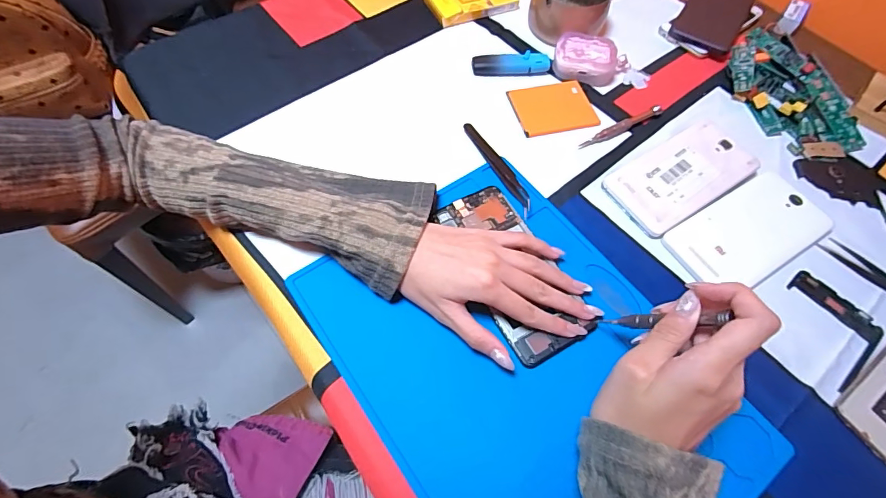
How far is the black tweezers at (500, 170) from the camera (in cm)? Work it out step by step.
Edges: (467, 123), (529, 211)
Physical size across the line of sight ≈ 10.1 cm
Size in pixels = √((529 - 467)² + (211 - 123)²) = 108 px
Focal length ≈ 440 px
Distance = focal length × physical size / size in pixels = 440 × 10.1 / 108 = 41.1 cm
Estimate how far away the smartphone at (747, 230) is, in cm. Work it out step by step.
Edges: (691, 275), (807, 198)
Physical size across the line of sight ≈ 12.4 cm
Size in pixels = √((807 - 691)² + (275 - 198)²) = 139 px
Distance = focal length × physical size / size in pixels = 440 × 12.4 / 139 = 39.3 cm
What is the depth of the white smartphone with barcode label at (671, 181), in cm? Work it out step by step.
Edges: (626, 213), (733, 140)
Physical size across the line of sight ≈ 12.0 cm
Size in pixels = √((733 - 626)² + (213 - 140)²) = 130 px
Distance = focal length × physical size / size in pixels = 440 × 12.0 / 130 = 40.6 cm
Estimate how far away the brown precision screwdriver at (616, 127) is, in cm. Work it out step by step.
Edges: (578, 147), (662, 108)
Physical size across the line of sight ≈ 9.3 cm
Size in pixels = √((662 - 578)² + (147 - 108)²) = 93 px
Distance = focal length × physical size / size in pixels = 440 × 9.3 / 93 = 44.0 cm
